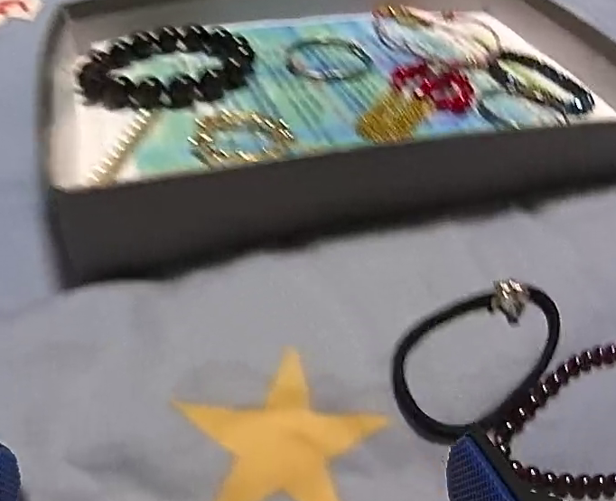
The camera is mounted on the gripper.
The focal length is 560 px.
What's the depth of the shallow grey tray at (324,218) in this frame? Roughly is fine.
18 centimeters
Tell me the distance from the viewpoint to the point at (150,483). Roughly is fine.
12 centimeters
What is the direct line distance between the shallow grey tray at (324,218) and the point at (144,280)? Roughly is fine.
6 centimeters
